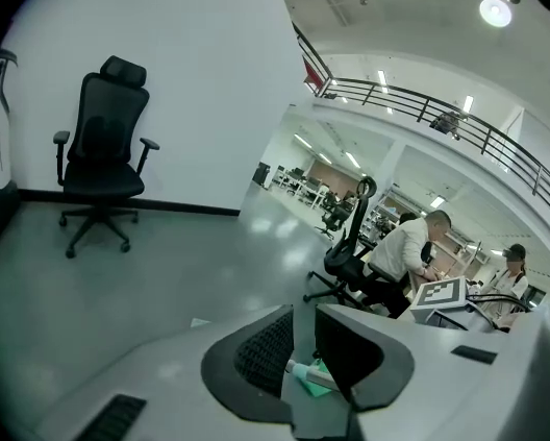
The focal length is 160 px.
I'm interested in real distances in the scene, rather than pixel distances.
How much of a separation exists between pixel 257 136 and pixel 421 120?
304.3 cm

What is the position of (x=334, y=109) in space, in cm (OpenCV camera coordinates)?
(132.1, -264.5, 312.1)

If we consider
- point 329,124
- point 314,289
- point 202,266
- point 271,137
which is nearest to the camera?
point 202,266

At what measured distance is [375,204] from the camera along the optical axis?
97.82 inches

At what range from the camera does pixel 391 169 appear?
7.382 ft

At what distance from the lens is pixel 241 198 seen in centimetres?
208.7

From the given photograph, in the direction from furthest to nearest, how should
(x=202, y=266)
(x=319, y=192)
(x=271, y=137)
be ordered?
(x=319, y=192) → (x=271, y=137) → (x=202, y=266)

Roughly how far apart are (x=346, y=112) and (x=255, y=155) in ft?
8.717

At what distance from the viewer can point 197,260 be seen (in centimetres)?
117.4

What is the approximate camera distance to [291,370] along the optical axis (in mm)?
205

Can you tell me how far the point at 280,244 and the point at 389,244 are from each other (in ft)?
4.454

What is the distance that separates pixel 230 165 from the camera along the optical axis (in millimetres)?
1741

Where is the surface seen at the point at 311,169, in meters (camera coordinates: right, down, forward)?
(1.313, -1.883, 5.488)

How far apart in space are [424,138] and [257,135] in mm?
2737

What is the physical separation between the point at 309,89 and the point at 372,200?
3140 mm

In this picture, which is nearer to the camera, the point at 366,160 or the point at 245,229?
the point at 245,229

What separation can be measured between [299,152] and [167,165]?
15.628 ft

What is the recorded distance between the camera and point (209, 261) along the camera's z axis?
123.1 cm

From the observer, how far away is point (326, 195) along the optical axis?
495.8cm

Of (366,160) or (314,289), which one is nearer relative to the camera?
(314,289)

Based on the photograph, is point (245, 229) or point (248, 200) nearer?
point (245, 229)

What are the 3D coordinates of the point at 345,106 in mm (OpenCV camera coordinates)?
(1468, -2572, 2859)

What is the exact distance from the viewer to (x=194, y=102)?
116.2cm
